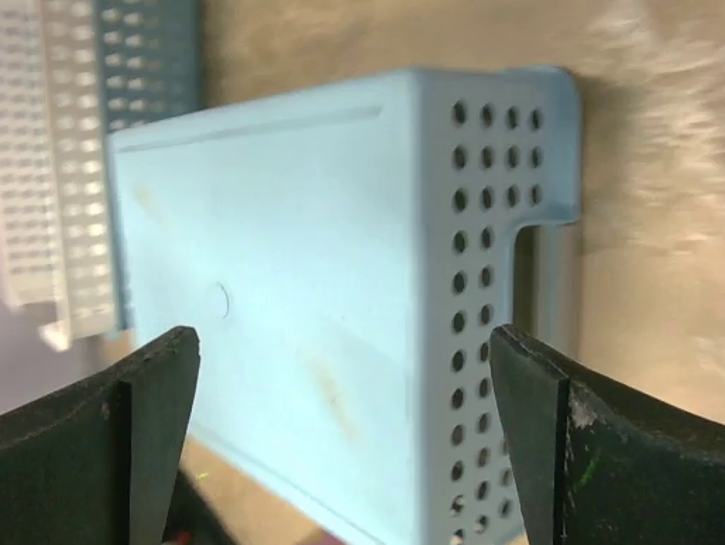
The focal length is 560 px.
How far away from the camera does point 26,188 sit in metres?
0.530

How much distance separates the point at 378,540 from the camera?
22.0cm

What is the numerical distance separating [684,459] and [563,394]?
3.6 centimetres

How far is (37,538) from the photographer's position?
72mm

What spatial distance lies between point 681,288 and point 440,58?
0.151 m

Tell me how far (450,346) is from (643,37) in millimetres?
134

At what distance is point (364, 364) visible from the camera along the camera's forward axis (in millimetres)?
213

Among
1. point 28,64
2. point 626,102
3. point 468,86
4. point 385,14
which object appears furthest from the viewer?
point 28,64

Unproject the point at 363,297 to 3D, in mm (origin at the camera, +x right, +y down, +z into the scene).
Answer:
(0, 9, 209)

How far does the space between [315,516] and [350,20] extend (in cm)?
26.1

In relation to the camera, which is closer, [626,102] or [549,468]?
[549,468]

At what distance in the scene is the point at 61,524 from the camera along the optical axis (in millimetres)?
78

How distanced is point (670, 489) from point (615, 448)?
14 millimetres

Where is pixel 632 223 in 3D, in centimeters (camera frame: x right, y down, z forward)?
(10.5, -1.9, 21.7)

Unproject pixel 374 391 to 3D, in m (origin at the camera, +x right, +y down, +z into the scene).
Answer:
(0.004, 0.045, 0.211)

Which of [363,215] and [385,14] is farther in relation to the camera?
[385,14]

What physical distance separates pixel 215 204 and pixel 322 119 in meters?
0.092

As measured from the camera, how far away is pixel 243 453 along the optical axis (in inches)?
11.59

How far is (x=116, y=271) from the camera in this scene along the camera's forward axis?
1.334 feet

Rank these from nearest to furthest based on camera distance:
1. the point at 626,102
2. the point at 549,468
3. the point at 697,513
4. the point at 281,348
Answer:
the point at 697,513
the point at 549,468
the point at 626,102
the point at 281,348

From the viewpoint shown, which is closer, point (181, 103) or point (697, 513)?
point (697, 513)

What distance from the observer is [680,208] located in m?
0.204

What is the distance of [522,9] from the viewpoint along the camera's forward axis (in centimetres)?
23.8
